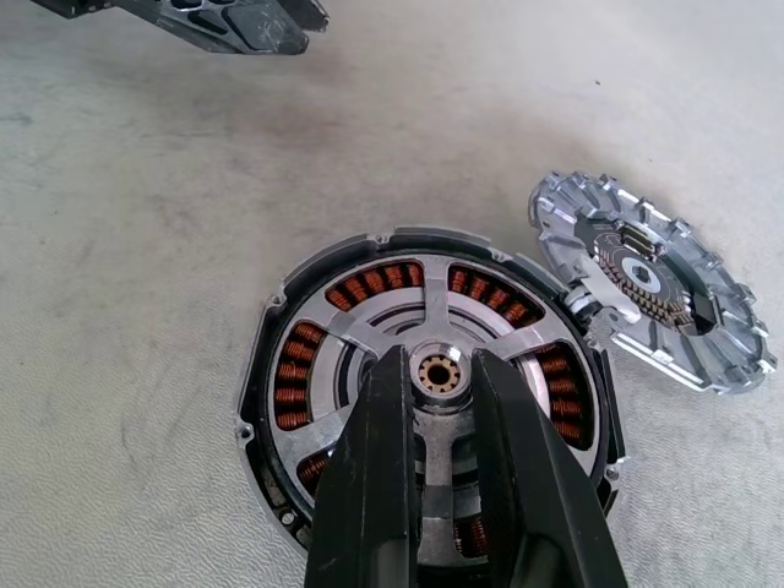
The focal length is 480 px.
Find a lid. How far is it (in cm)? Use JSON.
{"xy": [635, 262], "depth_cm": 15.5}
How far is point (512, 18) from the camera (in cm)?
25.9
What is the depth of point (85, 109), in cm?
17.6
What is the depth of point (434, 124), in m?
0.199
